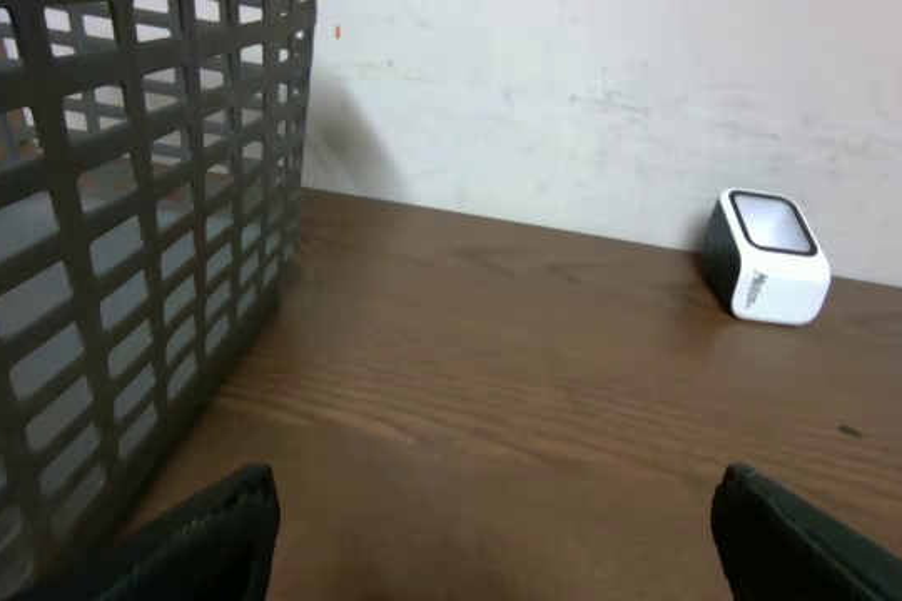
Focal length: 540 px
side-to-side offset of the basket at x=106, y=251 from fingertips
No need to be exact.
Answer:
130 mm to the left
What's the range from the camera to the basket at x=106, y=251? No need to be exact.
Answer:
182 mm
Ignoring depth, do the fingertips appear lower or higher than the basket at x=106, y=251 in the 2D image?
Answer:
lower
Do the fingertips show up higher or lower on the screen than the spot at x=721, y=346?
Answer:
lower
